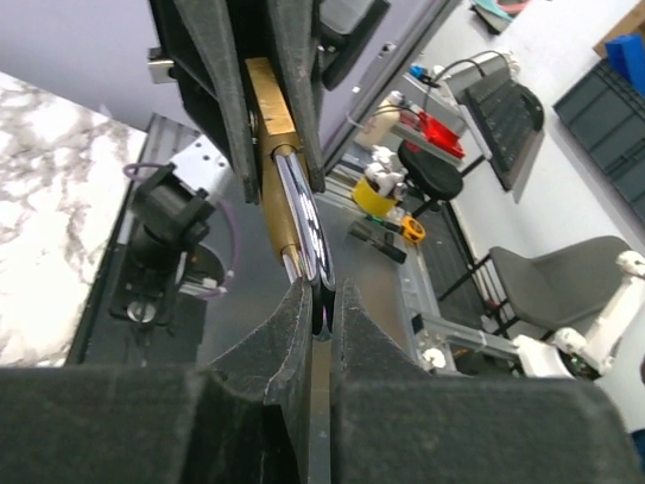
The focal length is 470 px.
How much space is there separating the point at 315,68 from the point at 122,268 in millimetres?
465

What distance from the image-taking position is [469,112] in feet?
1.915

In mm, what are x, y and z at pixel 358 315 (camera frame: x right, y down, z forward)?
(8, 17, 107)

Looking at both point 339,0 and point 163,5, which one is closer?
point 163,5

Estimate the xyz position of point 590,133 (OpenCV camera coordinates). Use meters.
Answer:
(1.354, -0.545, 2.251)

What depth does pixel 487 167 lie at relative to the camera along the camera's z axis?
2914mm

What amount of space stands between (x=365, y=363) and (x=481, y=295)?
2743mm

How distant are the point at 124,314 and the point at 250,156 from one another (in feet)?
1.523

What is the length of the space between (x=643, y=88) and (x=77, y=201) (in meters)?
2.458

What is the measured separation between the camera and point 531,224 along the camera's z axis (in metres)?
2.500

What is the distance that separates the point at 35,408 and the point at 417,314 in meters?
0.832

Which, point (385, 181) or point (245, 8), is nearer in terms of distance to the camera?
point (245, 8)

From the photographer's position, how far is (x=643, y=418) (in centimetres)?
183.7

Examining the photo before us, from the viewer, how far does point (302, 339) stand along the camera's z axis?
0.096 metres

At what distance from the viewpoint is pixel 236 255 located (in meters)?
0.715

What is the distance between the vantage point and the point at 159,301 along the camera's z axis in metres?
0.589

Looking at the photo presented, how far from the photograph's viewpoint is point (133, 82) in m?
0.764

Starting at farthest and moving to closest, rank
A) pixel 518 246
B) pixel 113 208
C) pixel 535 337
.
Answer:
pixel 518 246 → pixel 535 337 → pixel 113 208

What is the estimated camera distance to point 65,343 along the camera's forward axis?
506mm

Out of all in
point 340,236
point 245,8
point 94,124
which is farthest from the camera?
point 340,236

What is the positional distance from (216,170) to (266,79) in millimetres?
382

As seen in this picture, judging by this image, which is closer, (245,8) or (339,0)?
(245,8)

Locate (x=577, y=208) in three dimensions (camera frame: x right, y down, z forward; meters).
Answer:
(1.288, -0.168, 2.265)
